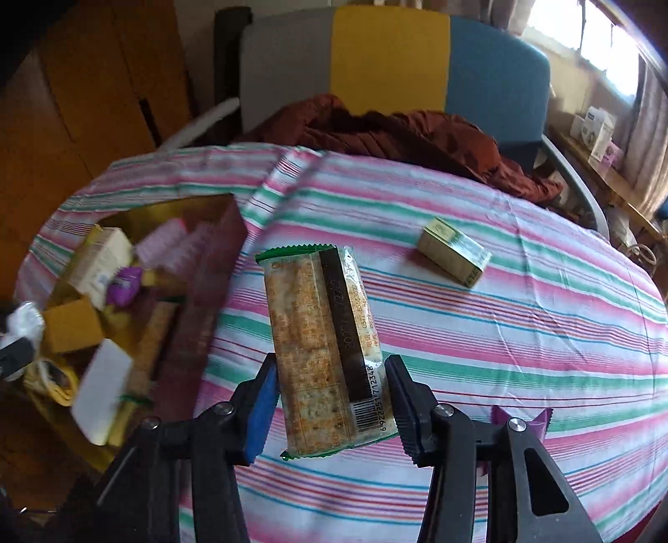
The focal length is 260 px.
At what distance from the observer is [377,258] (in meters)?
0.24

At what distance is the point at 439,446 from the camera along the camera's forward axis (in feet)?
0.21

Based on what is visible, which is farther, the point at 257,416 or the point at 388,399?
the point at 388,399

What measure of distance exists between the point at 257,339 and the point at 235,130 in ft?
3.34

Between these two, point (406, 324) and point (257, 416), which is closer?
point (257, 416)

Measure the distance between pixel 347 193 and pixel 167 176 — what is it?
35.7 cm

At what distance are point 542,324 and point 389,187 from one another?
248mm

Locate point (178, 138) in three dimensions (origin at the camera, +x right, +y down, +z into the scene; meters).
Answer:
(-0.460, -0.457, 0.560)

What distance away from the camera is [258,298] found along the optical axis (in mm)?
220

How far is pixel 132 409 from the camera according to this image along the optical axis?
0.15 metres

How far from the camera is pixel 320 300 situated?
0.12 metres

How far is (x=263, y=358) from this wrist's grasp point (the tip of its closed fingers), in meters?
0.08

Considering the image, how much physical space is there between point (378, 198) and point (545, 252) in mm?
240

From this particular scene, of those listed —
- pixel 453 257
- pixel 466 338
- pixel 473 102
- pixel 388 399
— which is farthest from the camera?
pixel 473 102

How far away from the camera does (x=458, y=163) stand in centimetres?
35.6

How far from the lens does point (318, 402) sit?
99 mm

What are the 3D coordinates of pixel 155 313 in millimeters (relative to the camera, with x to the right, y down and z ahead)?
(-158, 19, 189)

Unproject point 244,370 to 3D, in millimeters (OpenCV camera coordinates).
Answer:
(-68, 60, 184)

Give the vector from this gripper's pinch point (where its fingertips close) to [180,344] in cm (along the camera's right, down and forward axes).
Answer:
(-10.4, -0.1, 2.0)

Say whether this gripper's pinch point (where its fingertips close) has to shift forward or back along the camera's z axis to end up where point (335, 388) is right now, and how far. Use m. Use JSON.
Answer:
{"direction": "back", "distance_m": 0.027}

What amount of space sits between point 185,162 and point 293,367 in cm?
49.6

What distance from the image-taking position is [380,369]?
106 millimetres

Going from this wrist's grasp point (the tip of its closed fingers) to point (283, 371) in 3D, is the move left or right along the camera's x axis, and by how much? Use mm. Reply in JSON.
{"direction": "left", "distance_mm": 22}

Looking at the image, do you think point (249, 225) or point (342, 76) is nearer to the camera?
point (249, 225)

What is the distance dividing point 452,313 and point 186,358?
0.720 ft

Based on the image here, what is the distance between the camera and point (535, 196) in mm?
360

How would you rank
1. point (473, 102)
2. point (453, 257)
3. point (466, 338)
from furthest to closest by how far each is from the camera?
point (473, 102) → point (453, 257) → point (466, 338)
